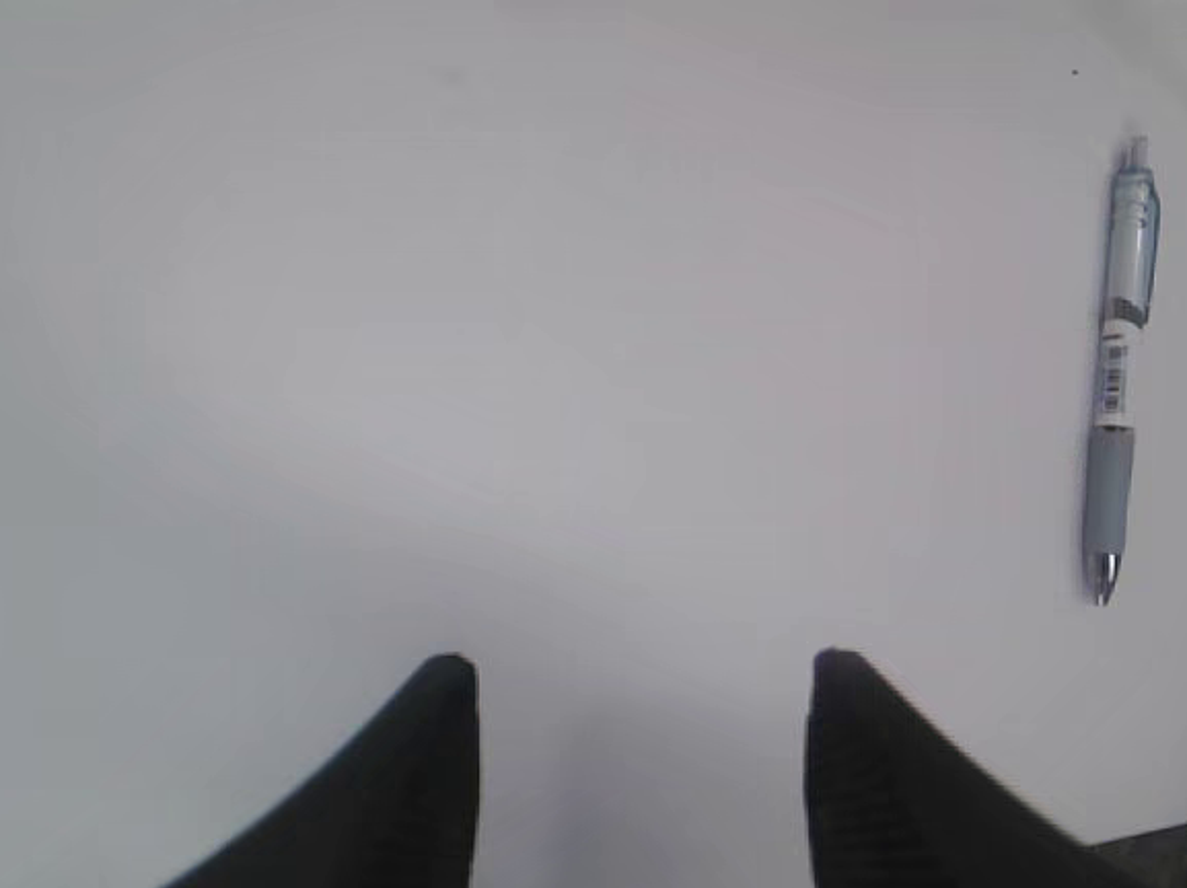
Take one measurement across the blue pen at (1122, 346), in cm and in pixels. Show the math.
Physical span ≈ 14.8 cm
Endpoints: (1100, 603), (1141, 138)
Span in the image = √((1141 - 1100)² + (603 - 138)²) = 467 px
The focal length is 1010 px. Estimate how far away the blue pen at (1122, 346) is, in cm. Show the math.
Distance from the camera = focal length · physical span / span in the image = 1010 · 14.8 / 467 = 32.0 cm
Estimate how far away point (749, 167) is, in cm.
31.1
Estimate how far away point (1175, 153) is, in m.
0.330
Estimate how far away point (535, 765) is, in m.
0.290
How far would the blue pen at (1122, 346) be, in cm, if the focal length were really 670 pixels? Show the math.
Distance from the camera = focal length · physical span / span in the image = 670 · 14.8 / 467 = 21.2 cm
